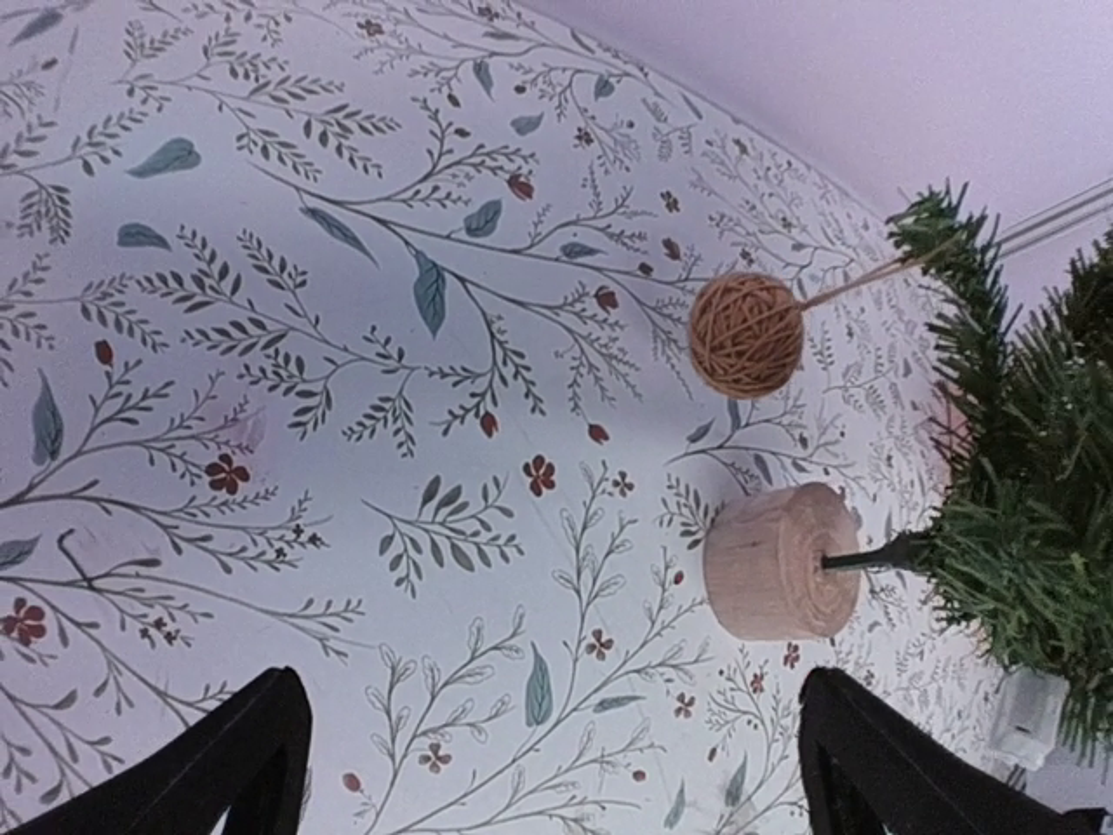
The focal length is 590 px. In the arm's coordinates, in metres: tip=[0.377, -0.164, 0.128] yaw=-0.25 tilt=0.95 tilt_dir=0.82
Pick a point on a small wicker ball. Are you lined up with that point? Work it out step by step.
Small wicker ball: at (748, 320)
Spot straight below the gripper: (362, 656)
Error right in the picture ≈ 0.114 m
Error up in the picture ≈ 0.125 m
Picture right, in the arm's axes = (cos(yaw), sin(yaw)) = (cos(-0.25), sin(-0.25)) = (0.969, -0.247)
Picture up, in the arm's axes = (-sin(yaw), cos(yaw)) = (0.247, 0.969)
Move = error right × picture right + error up × picture up = 0.114 × (0.969, -0.247) + 0.125 × (0.247, 0.969) = (0.141, 0.093) m
Goal = tip + move = (0.377, -0.164) + (0.141, 0.093) = (0.518, -0.071) m
Length of the move = √(0.141² + 0.093²) = 0.169 m
Lined up (within 0.02 m)? 0.169 ≥ 0.02, so no
